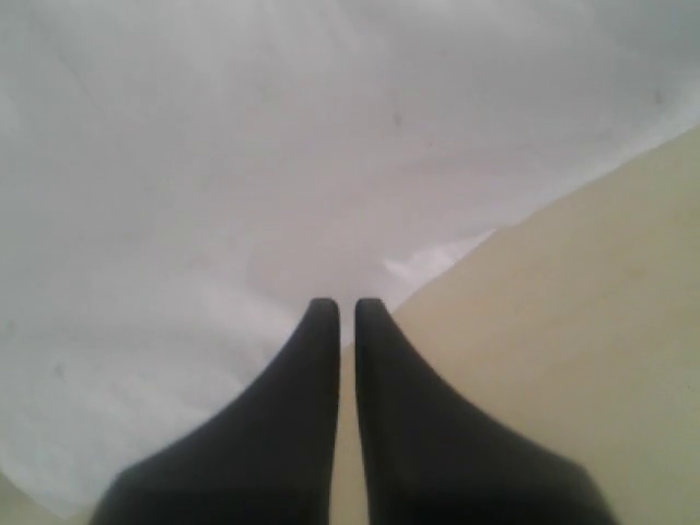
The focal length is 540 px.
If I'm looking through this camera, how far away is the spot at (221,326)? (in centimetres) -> Depth: 22.5 centimetres.
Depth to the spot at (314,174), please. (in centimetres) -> I'd say 22.2 centimetres.
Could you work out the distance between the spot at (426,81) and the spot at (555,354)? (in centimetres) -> Somewhere around 14.3 centimetres.
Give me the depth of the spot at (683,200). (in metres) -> 0.264 metres from the camera.
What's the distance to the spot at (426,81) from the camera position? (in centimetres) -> It's roughly 22.2 centimetres from the lens.
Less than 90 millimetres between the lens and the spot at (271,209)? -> No.
